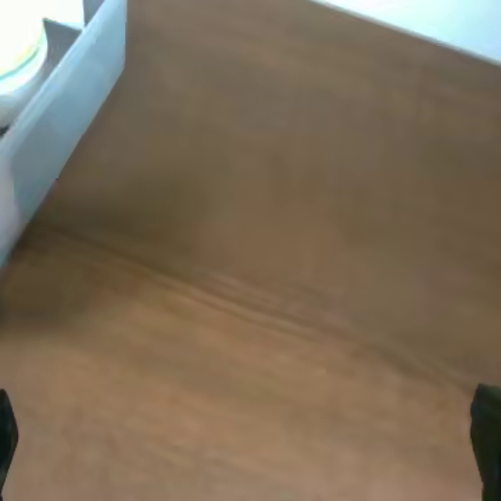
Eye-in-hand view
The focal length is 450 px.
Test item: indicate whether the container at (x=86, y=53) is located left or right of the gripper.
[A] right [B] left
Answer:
B
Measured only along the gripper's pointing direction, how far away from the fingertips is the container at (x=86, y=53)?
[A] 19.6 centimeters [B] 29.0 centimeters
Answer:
B
